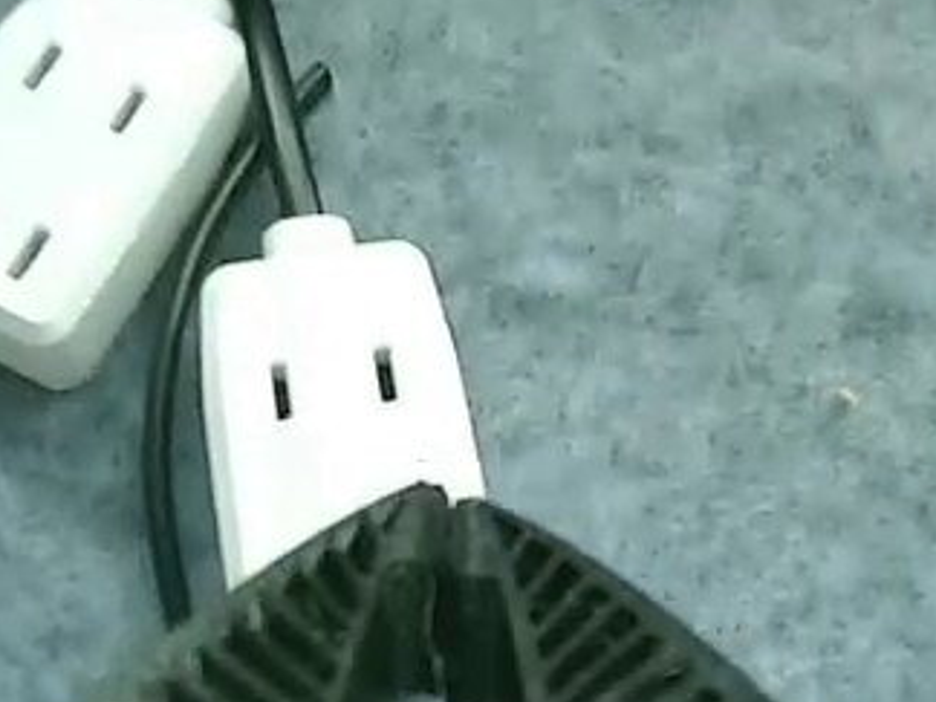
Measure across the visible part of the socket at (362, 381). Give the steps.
True size: about 2.9 cm
Edge pixels: (203, 415), (457, 362)
Size in the image = sqrt((457 - 203)^2 + (415 - 362)^2) = 259 px
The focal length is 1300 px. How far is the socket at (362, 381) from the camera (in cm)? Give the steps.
Depth = focal length * true size / size in the image = 1300 * 2.9 / 259 = 14.6 cm
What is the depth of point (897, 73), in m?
0.200
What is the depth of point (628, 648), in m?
0.101
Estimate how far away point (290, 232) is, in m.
0.162
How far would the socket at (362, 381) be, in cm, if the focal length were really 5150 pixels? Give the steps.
Depth = focal length * true size / size in the image = 5150 * 2.9 / 259 = 57.7 cm
